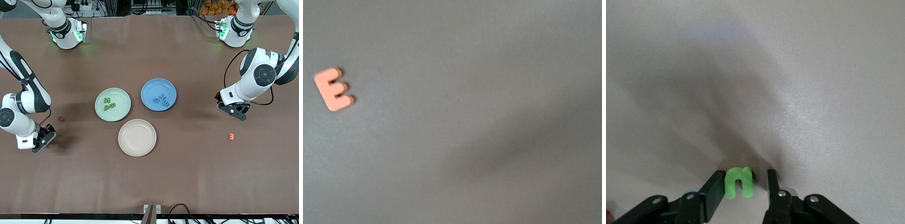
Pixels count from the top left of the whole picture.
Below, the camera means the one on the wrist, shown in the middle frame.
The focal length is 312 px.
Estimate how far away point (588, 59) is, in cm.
25.9
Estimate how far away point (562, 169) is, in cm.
27.7
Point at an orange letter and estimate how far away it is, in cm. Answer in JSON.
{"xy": [333, 88], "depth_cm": 25.1}
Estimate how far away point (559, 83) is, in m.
0.262
